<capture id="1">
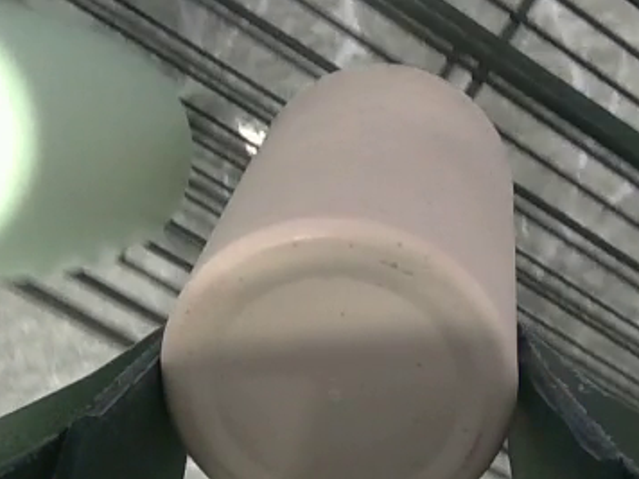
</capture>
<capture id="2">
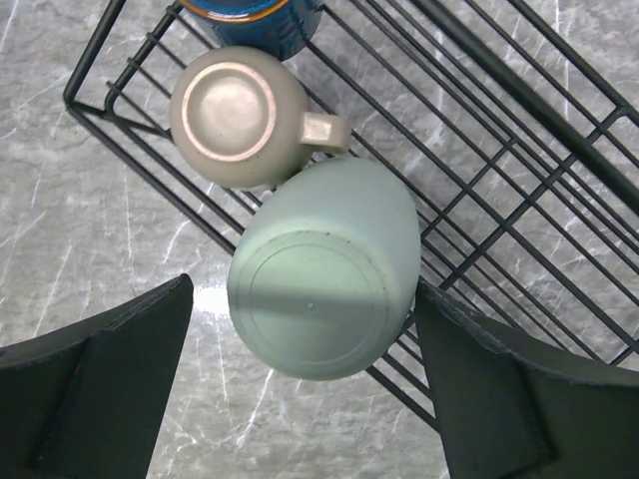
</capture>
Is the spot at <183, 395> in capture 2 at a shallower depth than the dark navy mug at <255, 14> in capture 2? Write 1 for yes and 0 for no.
0
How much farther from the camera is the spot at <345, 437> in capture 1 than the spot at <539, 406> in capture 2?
0.055 metres.
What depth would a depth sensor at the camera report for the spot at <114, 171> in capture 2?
About 0.365 metres.
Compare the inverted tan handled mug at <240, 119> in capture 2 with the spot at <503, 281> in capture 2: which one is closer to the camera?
The inverted tan handled mug at <240, 119> in capture 2.
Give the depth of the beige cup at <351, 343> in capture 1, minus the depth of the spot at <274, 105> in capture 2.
-0.045 metres.
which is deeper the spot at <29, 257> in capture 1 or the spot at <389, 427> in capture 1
The spot at <29, 257> in capture 1.
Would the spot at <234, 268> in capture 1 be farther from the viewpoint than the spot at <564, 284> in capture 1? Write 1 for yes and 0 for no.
0
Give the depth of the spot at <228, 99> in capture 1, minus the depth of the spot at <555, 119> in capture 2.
0.273 metres.
